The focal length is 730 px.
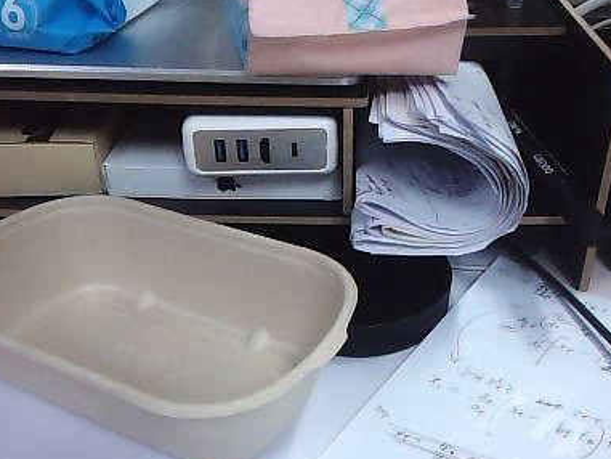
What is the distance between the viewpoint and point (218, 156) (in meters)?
0.37

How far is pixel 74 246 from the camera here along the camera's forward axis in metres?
0.39

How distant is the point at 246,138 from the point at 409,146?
87mm

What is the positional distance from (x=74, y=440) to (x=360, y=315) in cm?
13.6

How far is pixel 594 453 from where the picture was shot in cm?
29.6

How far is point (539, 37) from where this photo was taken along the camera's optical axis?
0.42 meters

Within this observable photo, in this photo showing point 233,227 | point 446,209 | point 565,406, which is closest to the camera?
point 565,406

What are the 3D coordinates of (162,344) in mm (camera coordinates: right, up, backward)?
(-69, -55, -355)

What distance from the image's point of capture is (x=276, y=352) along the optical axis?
344 mm

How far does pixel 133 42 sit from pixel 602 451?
0.980 feet

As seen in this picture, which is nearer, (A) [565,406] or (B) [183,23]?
(A) [565,406]

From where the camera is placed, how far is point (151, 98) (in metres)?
0.36

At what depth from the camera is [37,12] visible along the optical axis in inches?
14.00

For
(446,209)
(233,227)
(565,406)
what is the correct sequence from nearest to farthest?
1. (565,406)
2. (446,209)
3. (233,227)

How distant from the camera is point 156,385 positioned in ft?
1.08

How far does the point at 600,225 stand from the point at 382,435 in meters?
0.15

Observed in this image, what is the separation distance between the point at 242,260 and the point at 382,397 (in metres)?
0.09

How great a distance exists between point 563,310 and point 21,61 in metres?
0.30

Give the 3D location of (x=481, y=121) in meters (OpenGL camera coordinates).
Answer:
(0.082, 0.050, -0.337)

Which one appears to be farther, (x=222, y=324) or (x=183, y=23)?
(x=183, y=23)

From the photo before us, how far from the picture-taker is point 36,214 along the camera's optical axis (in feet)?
1.24

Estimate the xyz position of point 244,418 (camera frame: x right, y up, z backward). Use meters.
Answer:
(-0.023, -0.070, -0.272)

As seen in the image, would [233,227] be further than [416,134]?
Yes
